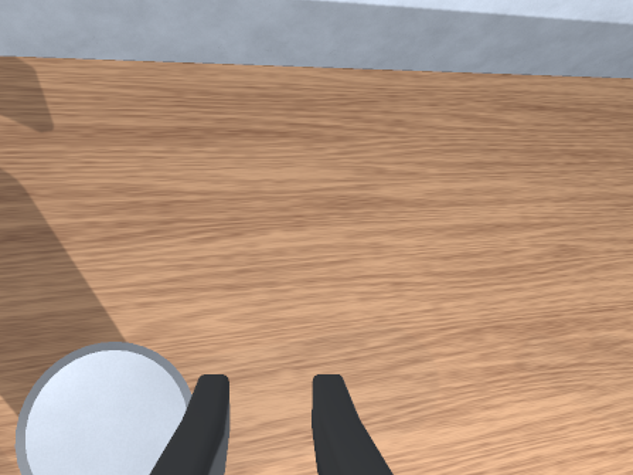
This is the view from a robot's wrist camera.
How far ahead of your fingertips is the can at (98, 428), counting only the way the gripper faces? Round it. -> 2 cm
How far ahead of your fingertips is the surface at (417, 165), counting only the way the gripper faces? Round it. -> 28 cm
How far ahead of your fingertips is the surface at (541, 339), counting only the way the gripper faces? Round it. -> 22 cm
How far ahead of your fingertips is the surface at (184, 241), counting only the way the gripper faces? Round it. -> 20 cm
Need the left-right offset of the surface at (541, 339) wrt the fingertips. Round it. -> Right: 21 cm
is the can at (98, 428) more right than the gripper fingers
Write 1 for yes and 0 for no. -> 0
